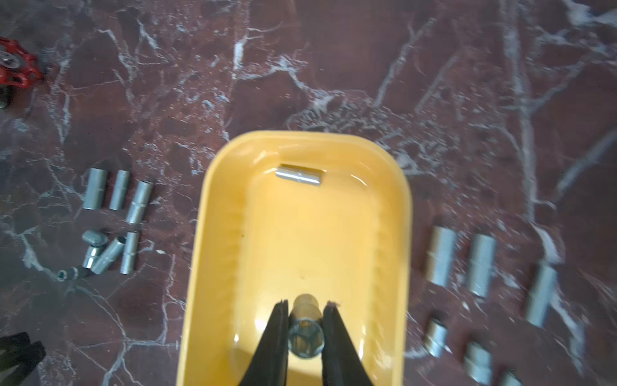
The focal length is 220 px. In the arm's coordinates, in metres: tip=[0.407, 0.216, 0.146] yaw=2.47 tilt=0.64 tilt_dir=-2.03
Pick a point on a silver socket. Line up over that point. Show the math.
Silver socket: pixel (305, 334)
Where the gripper would land: (305, 314)
Offset right in the image ≈ 0.003 m
Offset up in the image ≈ 0.000 m
Image right, in the arm's axes = (cos(yaw), sin(yaw)) = (cos(2.47), sin(2.47)) = (-0.783, 0.622)
Image up, in the arm's axes = (-sin(yaw), cos(yaw)) = (-0.622, -0.783)
Move = offset right × image right + offset up × image up = 0.003 × (-0.783, 0.622) + 0.000 × (-0.622, -0.783) = (-0.002, 0.002) m
Goal = tip + move = (0.407, 0.216) + (-0.002, 0.002) = (0.405, 0.218) m
Length of the move = √((-0.002)² + 0.002²) = 0.003 m
Lined up before moving (within 0.02 m)? 0.003 < 0.02, so yes
